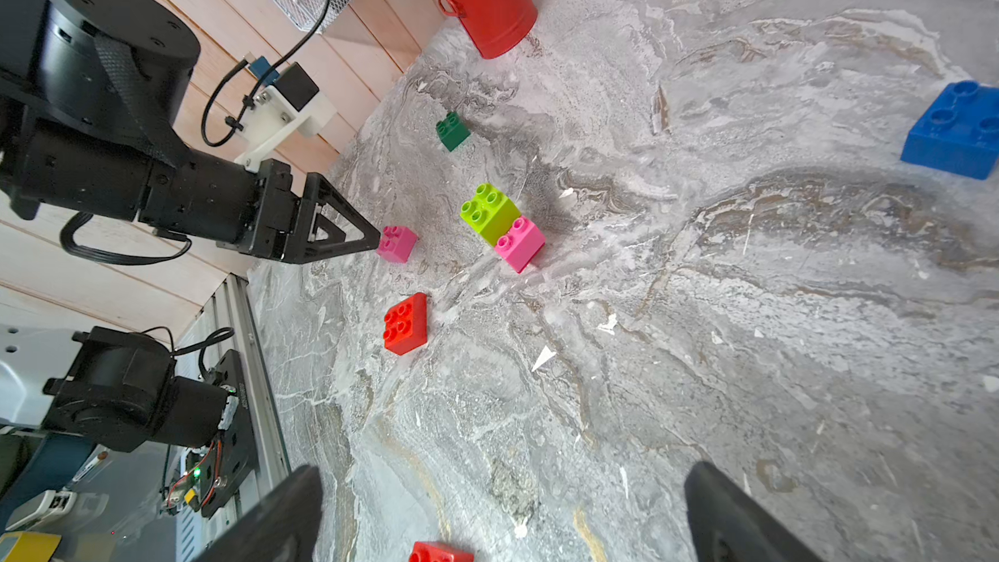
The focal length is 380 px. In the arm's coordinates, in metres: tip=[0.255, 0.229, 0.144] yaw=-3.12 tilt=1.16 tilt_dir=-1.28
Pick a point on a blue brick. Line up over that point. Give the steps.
Blue brick: at (956, 127)
Where the gripper would land: (651, 524)
Error right in the picture ≈ 0.178 m
Error up in the picture ≈ 0.141 m
Picture right, in the arm's axes = (cos(yaw), sin(yaw)) = (cos(-3.12), sin(-3.12)) = (-1.000, -0.022)
Picture up, in the arm's axes = (-sin(yaw), cos(yaw)) = (0.022, -1.000)
Move = error right * picture right + error up * picture up = 0.178 * (-1.000, -0.022) + 0.141 * (0.022, -1.000) = (-0.175, -0.145) m
New position = tip + move = (0.255, 0.229) + (-0.175, -0.145) = (0.080, 0.084) m
Length of the move = sqrt((-0.175)^2 + (-0.145)^2) = 0.227 m
Lined up before the move (within 0.02 m)? 0.227 >= 0.02, so no
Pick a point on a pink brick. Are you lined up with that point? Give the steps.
Pink brick: at (522, 240)
Where the gripper would land: (651, 524)
Error right in the picture ≈ -0.047 m
Error up in the picture ≈ 0.162 m
Picture right, in the arm's axes = (cos(yaw), sin(yaw)) = (cos(-3.12), sin(-3.12)) = (-1.000, -0.022)
Picture up, in the arm's axes = (-sin(yaw), cos(yaw)) = (0.022, -1.000)
Move = error right * picture right + error up * picture up = -0.047 * (-1.000, -0.022) + 0.162 * (0.022, -1.000) = (0.051, -0.161) m
New position = tip + move = (0.255, 0.229) + (0.051, -0.161) = (0.306, 0.068) m
Length of the move = sqrt(0.051^2 + (-0.161)^2) = 0.169 m
Lined up (within 0.02 m)? 0.169 >= 0.02, so no
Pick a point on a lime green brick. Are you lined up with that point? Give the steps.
Lime green brick: at (489, 211)
Where the gripper would land: (651, 524)
Error right in the picture ≈ -0.062 m
Error up in the picture ≈ 0.178 m
Picture right, in the arm's axes = (cos(yaw), sin(yaw)) = (cos(-3.12), sin(-3.12)) = (-1.000, -0.022)
Picture up, in the arm's axes = (-sin(yaw), cos(yaw)) = (0.022, -1.000)
Move = error right * picture right + error up * picture up = -0.062 * (-1.000, -0.022) + 0.178 * (0.022, -1.000) = (0.066, -0.177) m
New position = tip + move = (0.255, 0.229) + (0.066, -0.177) = (0.321, 0.052) m
Length of the move = sqrt(0.066^2 + (-0.177)^2) = 0.189 m
Lined up (within 0.02 m)? 0.189 >= 0.02, so no
